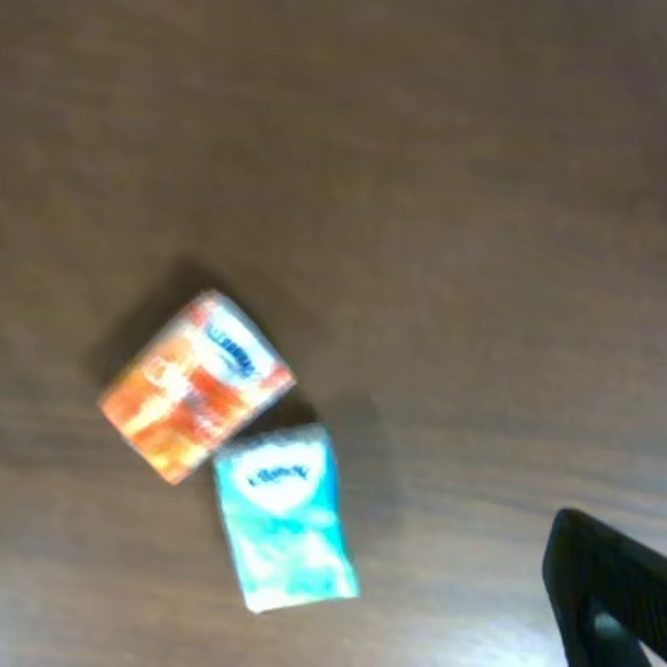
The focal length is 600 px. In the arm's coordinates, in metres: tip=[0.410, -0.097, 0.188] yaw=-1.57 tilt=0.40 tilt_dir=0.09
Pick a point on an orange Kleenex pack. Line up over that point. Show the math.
Orange Kleenex pack: pixel (208, 373)
Going straight down, the gripper lands at: (267, 389)
Error right in the picture ≈ -0.027 m
Error up in the picture ≈ 0.007 m
Picture right, in the arm's axes = (cos(yaw), sin(yaw)) = (cos(-1.57), sin(-1.57)) = (0.001, -1.000)
Picture up, in the arm's axes = (-sin(yaw), cos(yaw)) = (1.000, 0.001)
Move = error right × picture right + error up × picture up = -0.027 × (0.001, -1.000) + 0.007 × (1.000, 0.001) = (0.007, 0.027) m
Target = tip + move = (0.410, -0.097) + (0.007, 0.027) = (0.417, -0.070) m
Length of the move = √(0.007² + 0.027²) = 0.028 m
Lined up before moving (within 0.02 m)? 0.028 ≥ 0.02, so no
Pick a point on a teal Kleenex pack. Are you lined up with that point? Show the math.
Teal Kleenex pack: pixel (275, 469)
Going straight down, the gripper lands at: (267, 389)
Error right in the picture ≈ 0.004 m
Error up in the picture ≈ -0.035 m
Picture right, in the arm's axes = (cos(yaw), sin(yaw)) = (cos(-1.57), sin(-1.57)) = (0.001, -1.000)
Picture up, in the arm's axes = (-sin(yaw), cos(yaw)) = (1.000, 0.001)
Move = error right × picture right + error up × picture up = 0.004 × (0.001, -1.000) + (-0.035) × (1.000, 0.001) = (-0.035, -0.004) m
Target = tip + move = (0.410, -0.097) + (-0.035, -0.004) = (0.375, -0.101) m
Length of the move = √((-0.035)² + (-0.004)²) = 0.035 m
Lined up (within 0.02 m)? 0.035 ≥ 0.02, so no
